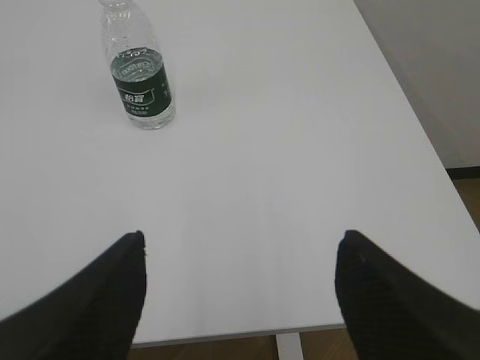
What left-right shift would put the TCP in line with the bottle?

Should be 10.5 centimeters left.

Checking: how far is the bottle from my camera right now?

It's 37.6 centimeters away.

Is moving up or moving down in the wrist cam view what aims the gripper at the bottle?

It's up.

